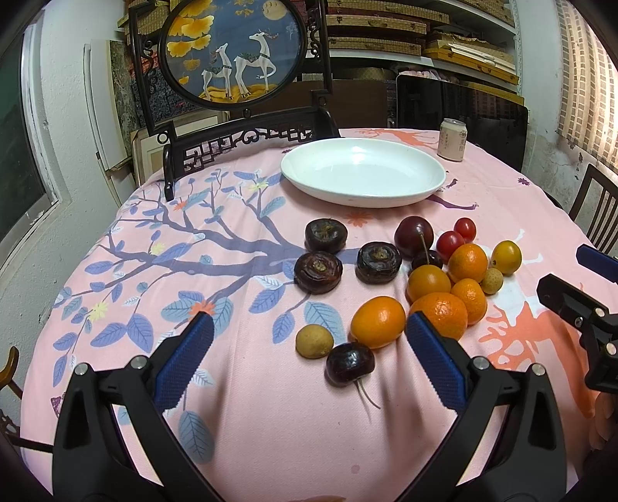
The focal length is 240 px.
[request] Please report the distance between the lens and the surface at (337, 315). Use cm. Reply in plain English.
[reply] The distance from the camera to the surface at (337, 315) is 18.4 cm.
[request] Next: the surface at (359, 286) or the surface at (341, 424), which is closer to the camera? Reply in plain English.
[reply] Of the surface at (359, 286) and the surface at (341, 424), nearest the camera position is the surface at (341, 424).
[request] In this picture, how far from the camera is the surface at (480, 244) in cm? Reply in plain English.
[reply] Looking through the camera, the surface at (480, 244) is about 23.2 cm away.
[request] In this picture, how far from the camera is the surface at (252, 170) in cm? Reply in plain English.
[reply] The surface at (252, 170) has a depth from the camera of 42.3 cm.
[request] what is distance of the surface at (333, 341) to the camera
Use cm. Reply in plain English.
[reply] In this image, the depth of the surface at (333, 341) is roughly 16.6 cm.
